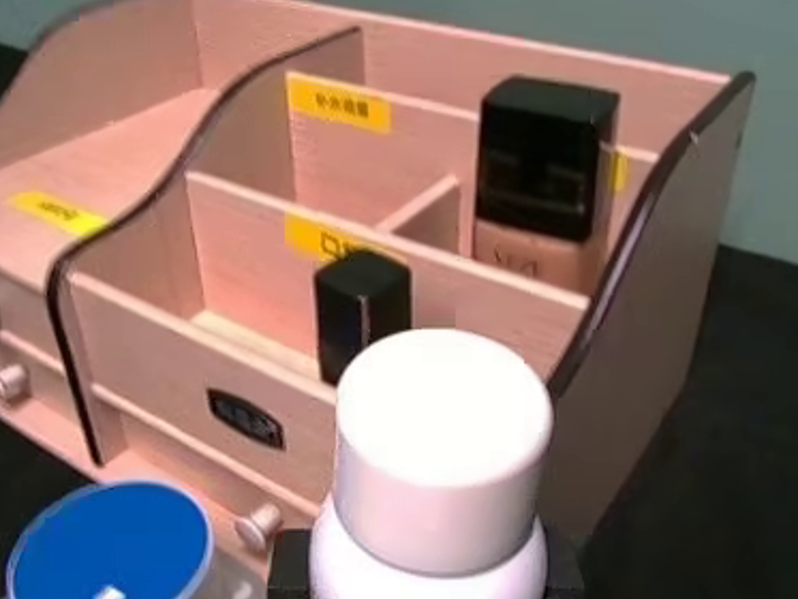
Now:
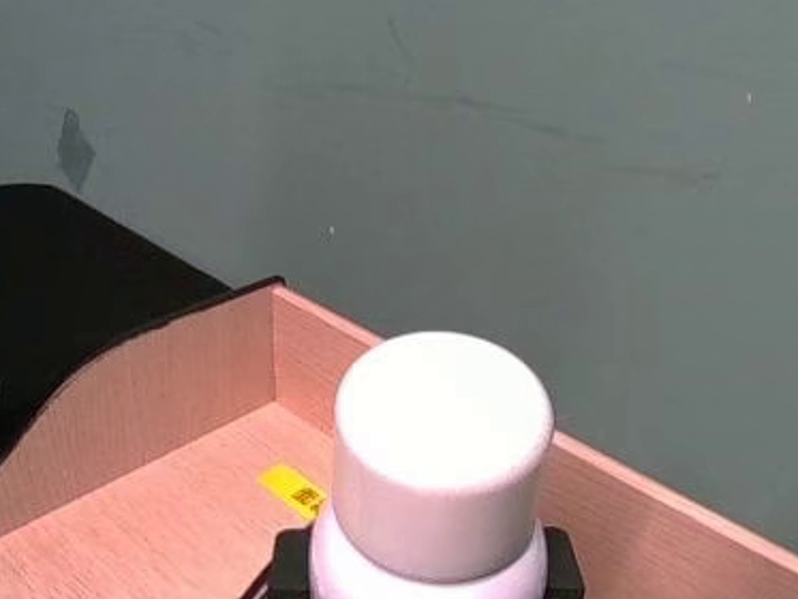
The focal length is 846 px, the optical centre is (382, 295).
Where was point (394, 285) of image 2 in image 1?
hidden
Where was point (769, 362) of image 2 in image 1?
[574, 23]
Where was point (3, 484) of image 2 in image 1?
[7, 119]
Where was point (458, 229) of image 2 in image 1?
out of view
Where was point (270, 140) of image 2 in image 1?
out of view
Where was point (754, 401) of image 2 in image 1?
hidden
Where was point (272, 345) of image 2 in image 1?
[195, 37]
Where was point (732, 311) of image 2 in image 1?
out of view
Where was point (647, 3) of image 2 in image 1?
out of view
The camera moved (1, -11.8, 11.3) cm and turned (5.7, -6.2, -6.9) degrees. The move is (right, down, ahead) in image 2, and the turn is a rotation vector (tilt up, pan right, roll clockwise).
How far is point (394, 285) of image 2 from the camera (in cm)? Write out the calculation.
Same point in image 1: hidden, so can't triangulate
Depth ~ 50.6 cm
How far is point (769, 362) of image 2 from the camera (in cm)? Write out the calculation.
Same point in image 1: (574, 23)
Lens distortion: small
Without the rotation = (574, 23) rotated by (-5.7, 6.2, 6.9) degrees = (694, 136)
Parallax in y = 136 - 362 = -226 px
Pixels from centre = 136 - 295 = -159 px
Depth = (focal length * move down - pixels from centre * move ahead) / parallax = (846 * (-11.8) - (-159) * 11.3) / (-226) = (-9982.8 - (-1796.7)) / (-226) = -8186.1 / (-226) = 36.2 cm
